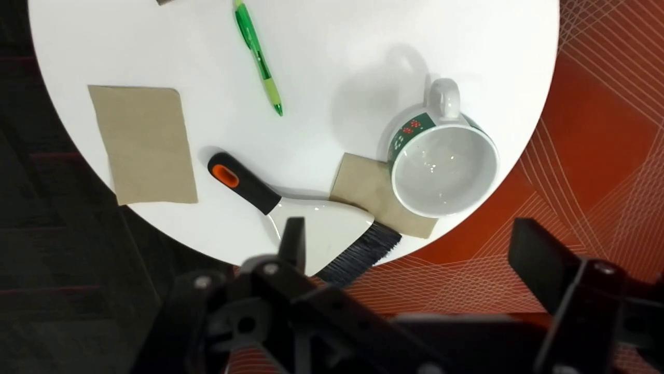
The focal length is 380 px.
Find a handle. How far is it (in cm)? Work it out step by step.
Location: (229, 172)
Edges: (211, 157), (274, 207)
Span in pixels = √((274 - 211)² + (207 - 157)²) = 80 px
Actual span ≈ 10.0 cm
Depth = focal length × actual span / span in pixels = 380 × 10.0 / 80 = 47.5 cm
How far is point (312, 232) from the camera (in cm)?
51.4
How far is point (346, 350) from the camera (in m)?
0.08
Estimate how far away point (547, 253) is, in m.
0.13
